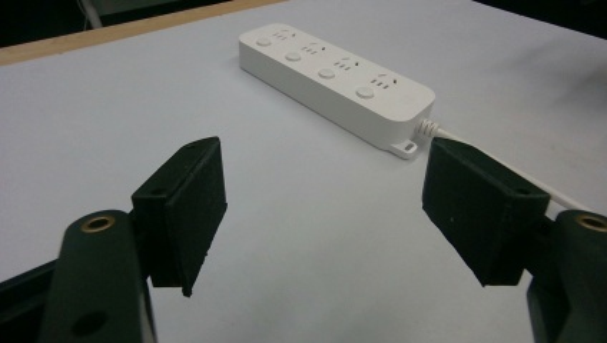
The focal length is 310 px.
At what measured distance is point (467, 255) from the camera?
0.087m

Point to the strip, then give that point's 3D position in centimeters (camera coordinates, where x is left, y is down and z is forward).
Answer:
(337, 76), at (-3.1, -8.4, 27.5)

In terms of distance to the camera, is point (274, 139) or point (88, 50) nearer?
point (274, 139)

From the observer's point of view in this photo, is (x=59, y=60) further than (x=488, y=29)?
No

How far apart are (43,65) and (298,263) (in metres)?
0.351

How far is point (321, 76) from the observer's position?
0.272 metres

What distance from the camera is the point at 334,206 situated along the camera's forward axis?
0.213 meters

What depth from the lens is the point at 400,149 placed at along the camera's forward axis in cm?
24.5

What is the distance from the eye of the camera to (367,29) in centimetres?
42.8

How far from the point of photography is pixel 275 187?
22.2 cm

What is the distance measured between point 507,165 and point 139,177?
0.285 metres

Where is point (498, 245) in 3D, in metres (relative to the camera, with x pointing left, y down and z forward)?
(-0.049, 0.019, 0.077)

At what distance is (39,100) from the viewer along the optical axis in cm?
28.2

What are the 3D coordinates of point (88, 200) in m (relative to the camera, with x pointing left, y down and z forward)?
(0.143, 0.020, 0.206)

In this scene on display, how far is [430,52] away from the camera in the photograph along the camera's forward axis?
0.388 metres

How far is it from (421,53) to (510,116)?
0.136 m

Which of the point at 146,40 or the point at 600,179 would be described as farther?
the point at 146,40

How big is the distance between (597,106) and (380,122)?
0.259 m
